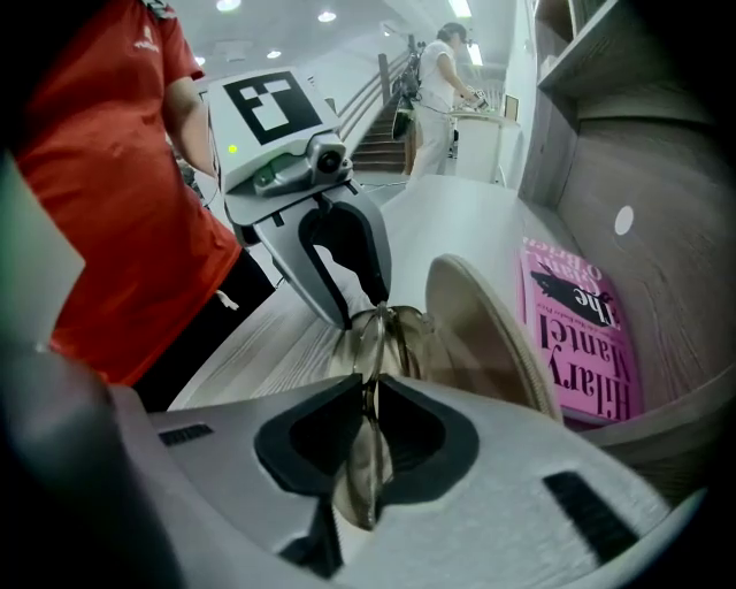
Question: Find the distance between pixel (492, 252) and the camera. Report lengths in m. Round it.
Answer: 0.24

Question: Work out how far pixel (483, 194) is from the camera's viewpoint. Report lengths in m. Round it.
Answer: 0.41

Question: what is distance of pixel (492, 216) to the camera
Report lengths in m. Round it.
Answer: 0.32

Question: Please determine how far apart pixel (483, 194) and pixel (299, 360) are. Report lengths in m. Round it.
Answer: 0.59

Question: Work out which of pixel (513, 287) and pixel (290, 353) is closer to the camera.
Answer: pixel (290, 353)

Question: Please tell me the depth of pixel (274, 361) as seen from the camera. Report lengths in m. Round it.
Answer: 0.16

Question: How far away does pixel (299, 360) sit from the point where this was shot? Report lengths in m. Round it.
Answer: 0.16

